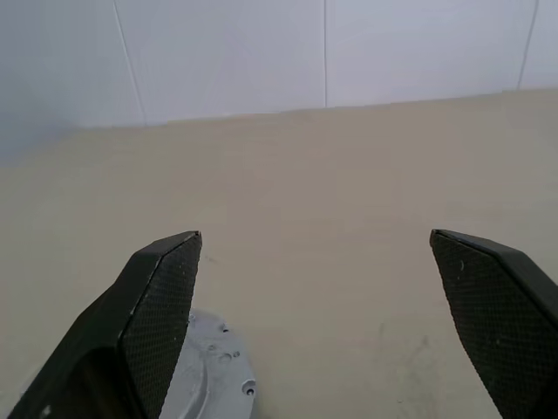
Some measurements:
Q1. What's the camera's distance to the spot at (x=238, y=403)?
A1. 15.0 centimetres

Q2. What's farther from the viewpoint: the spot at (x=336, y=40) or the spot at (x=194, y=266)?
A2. The spot at (x=336, y=40)

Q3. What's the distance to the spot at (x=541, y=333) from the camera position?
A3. 6.1 centimetres

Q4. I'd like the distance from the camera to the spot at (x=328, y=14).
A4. 56.7 centimetres

